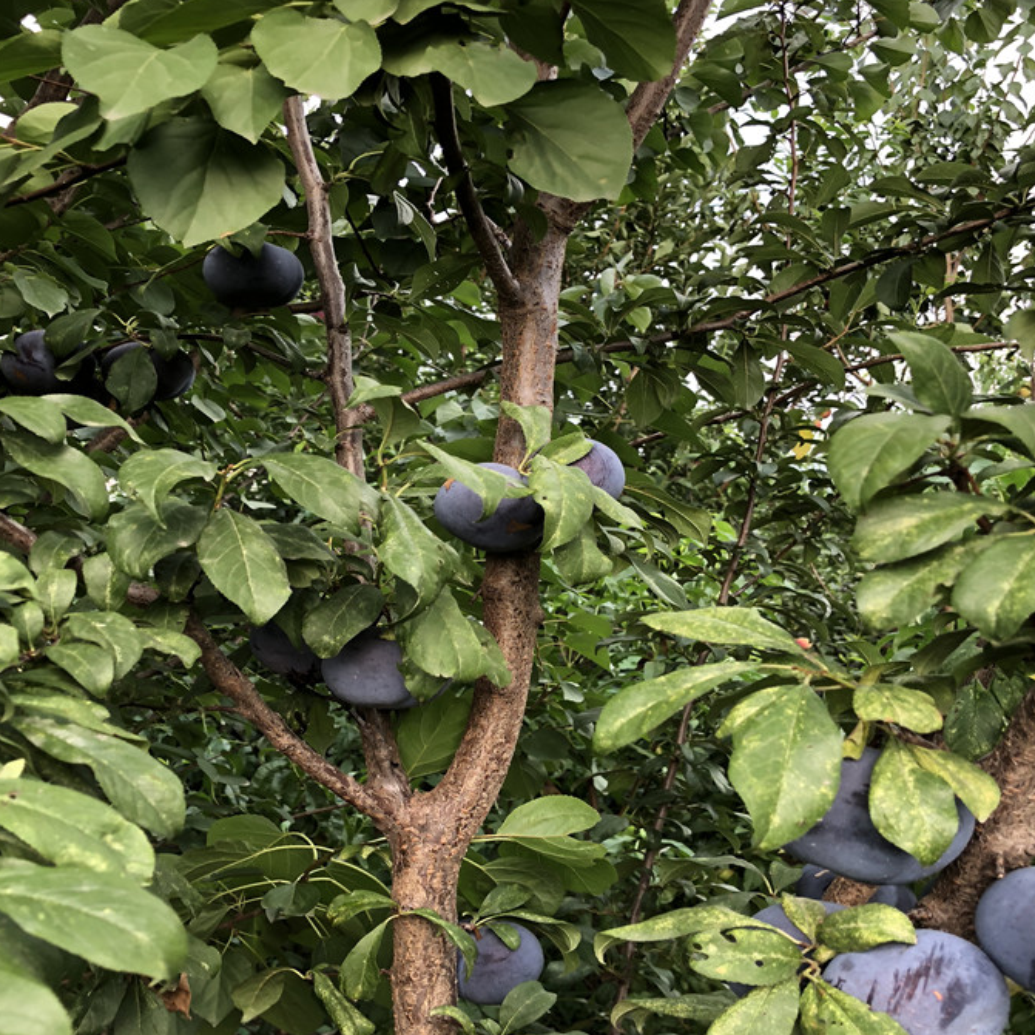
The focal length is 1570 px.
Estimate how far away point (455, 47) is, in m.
0.58
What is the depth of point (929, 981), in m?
0.58
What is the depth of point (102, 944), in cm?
45.4
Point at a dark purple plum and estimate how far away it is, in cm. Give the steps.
Pixel: (864, 838)
Endpoints: (812, 825), (960, 853)
Apparent span = sqrt((960 - 812)^2 + (853 - 825)^2) = 151 px
Physical span ≈ 5.7 cm
Depth = focal length * physical span / apparent span = 1570 * 5.7 / 151 = 59.3 cm
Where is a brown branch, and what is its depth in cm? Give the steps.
Pixel: (330, 293)
Endpoints: (296, 96), (358, 475)
Apparent span = sqrt((358 - 296)^2 + (475 - 96)^2) = 384 px
Physical span ≈ 18.7 cm
Depth = focal length * physical span / apparent span = 1570 * 18.7 / 384 = 76.5 cm
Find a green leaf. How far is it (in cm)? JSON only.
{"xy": [84, 917], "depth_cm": 46.0}
